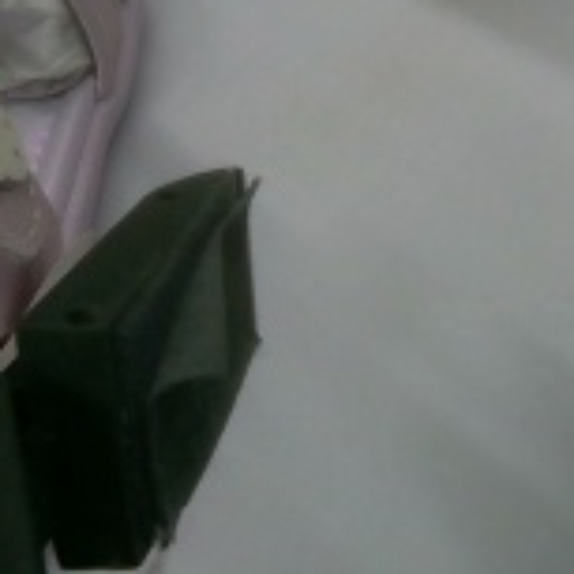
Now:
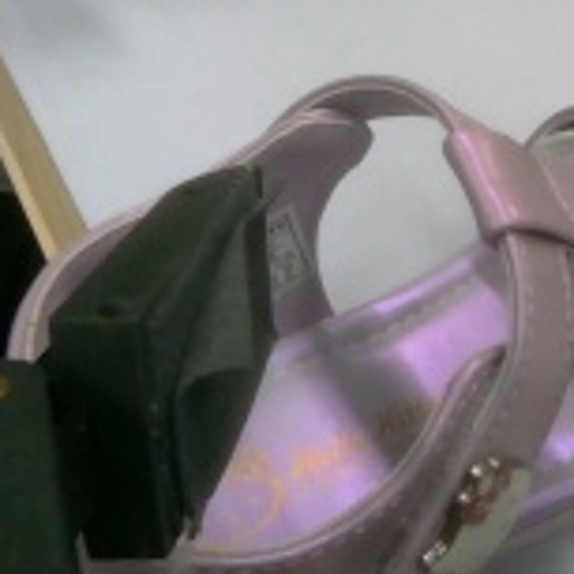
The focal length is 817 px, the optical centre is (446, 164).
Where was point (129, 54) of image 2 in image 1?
out of view
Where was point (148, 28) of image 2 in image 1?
out of view
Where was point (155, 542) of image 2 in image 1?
on the gripper
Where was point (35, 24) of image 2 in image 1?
out of view
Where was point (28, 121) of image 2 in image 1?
out of view
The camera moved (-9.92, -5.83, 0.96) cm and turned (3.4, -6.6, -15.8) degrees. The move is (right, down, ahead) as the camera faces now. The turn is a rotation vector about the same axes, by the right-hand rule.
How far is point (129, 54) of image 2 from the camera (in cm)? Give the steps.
In image 1: out of view, so can't triangulate
Depth by eye ≈ 21.9 cm
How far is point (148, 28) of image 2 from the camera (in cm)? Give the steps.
In image 1: out of view, so can't triangulate
Depth by eye ≈ 22.6 cm
